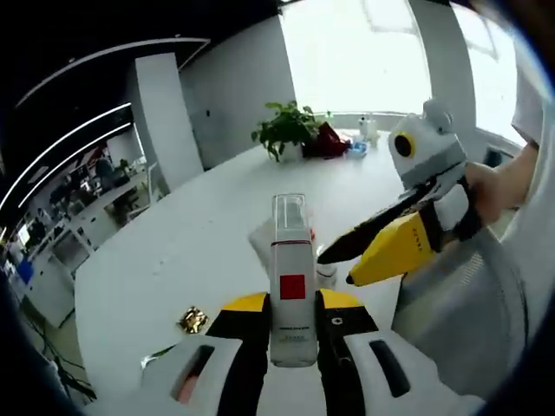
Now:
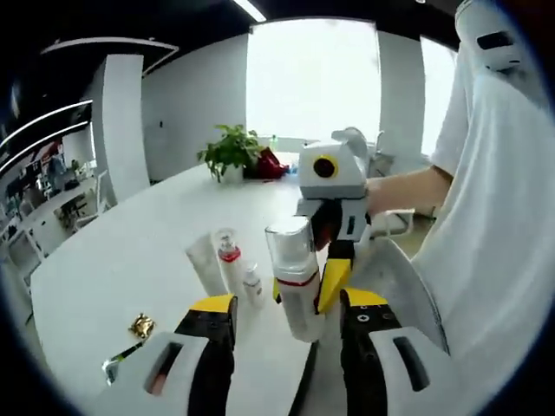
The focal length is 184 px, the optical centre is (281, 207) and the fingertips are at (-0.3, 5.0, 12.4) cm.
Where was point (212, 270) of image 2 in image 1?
[272, 259]
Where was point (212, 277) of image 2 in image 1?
[272, 267]
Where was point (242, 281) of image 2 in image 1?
[315, 270]
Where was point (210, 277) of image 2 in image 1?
[271, 267]
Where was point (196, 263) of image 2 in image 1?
[259, 249]
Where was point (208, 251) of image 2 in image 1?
[270, 237]
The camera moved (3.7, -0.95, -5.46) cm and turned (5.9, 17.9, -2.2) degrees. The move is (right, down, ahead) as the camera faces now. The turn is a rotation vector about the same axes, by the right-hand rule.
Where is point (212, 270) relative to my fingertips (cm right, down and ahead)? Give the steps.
Match in image 1: (272, 259)
Lens distortion: too large to triangulate
Estimated depth ~ 29.2 cm
Right of the camera ~ -12.1 cm
Down from the camera ~ 11.0 cm
Offset = (right, down, depth) - fingertips = (-12.1, 11.0, 29.2) - (-0.3, 5.0, 12.4) = (-11.8, 6.0, 16.8) cm
Would the fingertips close on that exact spot? no
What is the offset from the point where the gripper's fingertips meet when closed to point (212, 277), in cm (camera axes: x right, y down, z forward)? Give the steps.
Match in image 1: (272, 267)
Lens distortion: too large to triangulate
Estimated depth ~ 29.5 cm
Right of the camera ~ -12.2 cm
Down from the camera ~ 12.5 cm
Offset = (right, down, depth) - fingertips = (-12.2, 12.5, 29.5) - (-0.3, 5.0, 12.4) = (-11.9, 7.5, 17.1) cm
Would the fingertips close on that exact spot? no
